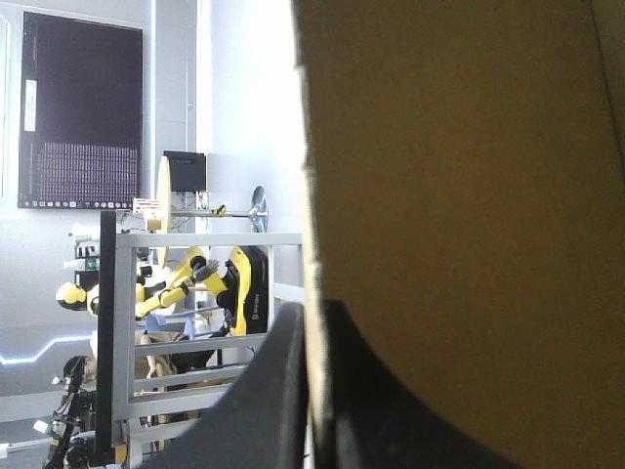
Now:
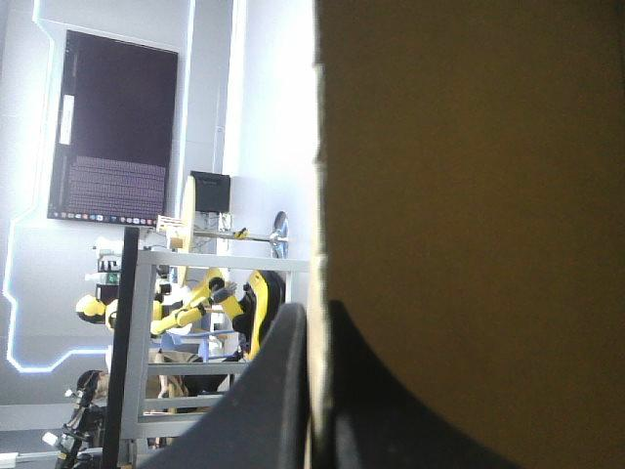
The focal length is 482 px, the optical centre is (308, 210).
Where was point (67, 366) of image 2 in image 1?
[52, 355]
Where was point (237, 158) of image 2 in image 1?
[211, 136]
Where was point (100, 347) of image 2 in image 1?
[83, 333]
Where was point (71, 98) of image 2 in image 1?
[33, 82]
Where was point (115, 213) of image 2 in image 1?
[89, 198]
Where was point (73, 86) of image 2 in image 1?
[35, 70]
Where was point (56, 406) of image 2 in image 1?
[43, 395]
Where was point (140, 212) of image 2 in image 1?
[114, 196]
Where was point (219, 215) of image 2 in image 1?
[195, 194]
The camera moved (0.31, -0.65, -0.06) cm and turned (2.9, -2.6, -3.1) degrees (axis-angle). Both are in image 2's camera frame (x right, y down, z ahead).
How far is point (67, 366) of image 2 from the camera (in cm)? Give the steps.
Same point in image 1: (52, 355)
Lens distortion: small
Without the rotation = (52, 355) rotated by (-2.9, 2.6, 3.1) degrees = (68, 365)
Disparity in x = 68 - 67 = 1 px, too small to triangulate
Depth by eye ~ 428.9 cm
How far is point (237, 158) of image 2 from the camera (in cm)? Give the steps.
Same point in image 1: (211, 136)
Lens distortion: small
Without the rotation = (211, 136) rotated by (-2.9, 2.6, 3.1) degrees = (238, 157)
Disparity in x = 238 - 237 = 1 px, too small to triangulate
Depth by eye ~ 471.0 cm
